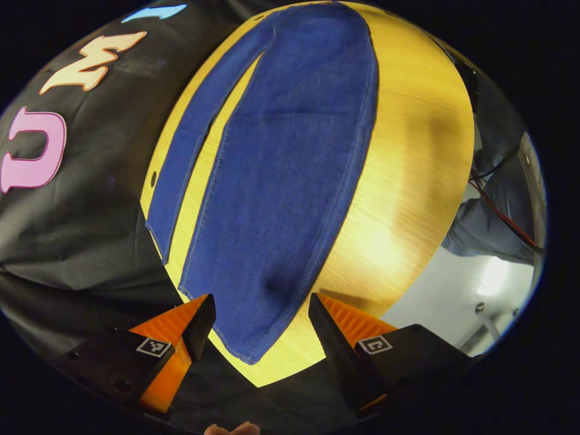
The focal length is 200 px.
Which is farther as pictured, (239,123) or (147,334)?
(239,123)

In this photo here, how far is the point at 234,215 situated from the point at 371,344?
205 mm

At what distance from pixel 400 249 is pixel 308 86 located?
0.213 metres

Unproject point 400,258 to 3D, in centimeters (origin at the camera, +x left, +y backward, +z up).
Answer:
(-8.1, -12.1, -3.2)

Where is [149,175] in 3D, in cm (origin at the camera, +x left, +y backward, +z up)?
(49.7, -54.7, 17.9)

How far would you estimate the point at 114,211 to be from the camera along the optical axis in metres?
0.519

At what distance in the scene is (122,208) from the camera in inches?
21.65

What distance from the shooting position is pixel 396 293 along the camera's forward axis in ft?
0.384

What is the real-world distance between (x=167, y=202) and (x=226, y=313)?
32.0 centimetres

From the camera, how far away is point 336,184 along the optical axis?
15.5 cm

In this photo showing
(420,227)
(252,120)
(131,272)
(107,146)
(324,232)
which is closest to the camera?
(420,227)

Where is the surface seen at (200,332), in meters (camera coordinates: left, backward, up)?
(0.053, -0.092, -0.083)

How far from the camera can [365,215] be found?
0.142m

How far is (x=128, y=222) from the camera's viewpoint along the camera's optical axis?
0.590 meters

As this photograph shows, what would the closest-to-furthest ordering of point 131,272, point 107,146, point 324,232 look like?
point 324,232 < point 107,146 < point 131,272

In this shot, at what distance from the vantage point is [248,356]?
0.185 m

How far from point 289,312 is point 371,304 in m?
0.079

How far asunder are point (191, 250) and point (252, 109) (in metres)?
0.271

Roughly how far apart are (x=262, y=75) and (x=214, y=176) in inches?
8.08

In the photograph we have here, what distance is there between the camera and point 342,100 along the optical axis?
0.503 ft

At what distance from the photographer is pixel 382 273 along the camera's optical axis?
5.02 inches

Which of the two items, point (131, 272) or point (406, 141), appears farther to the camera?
point (131, 272)

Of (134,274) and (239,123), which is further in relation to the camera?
(134,274)
